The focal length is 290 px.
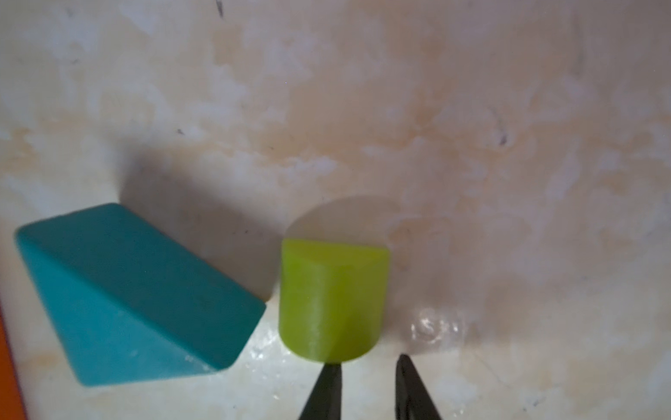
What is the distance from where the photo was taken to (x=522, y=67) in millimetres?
82

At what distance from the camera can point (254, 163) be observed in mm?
95

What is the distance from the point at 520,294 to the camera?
96 millimetres

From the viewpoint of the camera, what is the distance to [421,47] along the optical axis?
3.29 inches

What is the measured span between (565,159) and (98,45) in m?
0.146

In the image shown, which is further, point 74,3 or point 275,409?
point 275,409

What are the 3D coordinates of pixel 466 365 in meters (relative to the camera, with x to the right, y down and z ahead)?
(0.049, 0.054, 0.104)

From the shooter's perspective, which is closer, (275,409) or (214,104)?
(214,104)

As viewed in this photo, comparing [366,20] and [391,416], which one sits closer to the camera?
[366,20]

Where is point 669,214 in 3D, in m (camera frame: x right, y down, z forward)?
(0.110, 0.001, 0.086)

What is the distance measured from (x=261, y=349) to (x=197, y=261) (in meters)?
0.038

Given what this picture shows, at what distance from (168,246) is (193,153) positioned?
0.094 ft

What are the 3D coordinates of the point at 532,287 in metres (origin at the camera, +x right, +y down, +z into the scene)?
(0.069, 0.025, 0.095)

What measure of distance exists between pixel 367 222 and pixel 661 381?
0.411 ft

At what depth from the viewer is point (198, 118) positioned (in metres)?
0.094

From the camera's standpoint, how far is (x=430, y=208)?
0.305ft

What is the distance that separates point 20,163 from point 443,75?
5.38 inches

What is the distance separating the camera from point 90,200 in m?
0.102

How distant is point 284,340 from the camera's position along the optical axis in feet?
0.301

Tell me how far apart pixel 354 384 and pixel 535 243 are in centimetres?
8.1

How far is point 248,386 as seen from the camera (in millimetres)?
113
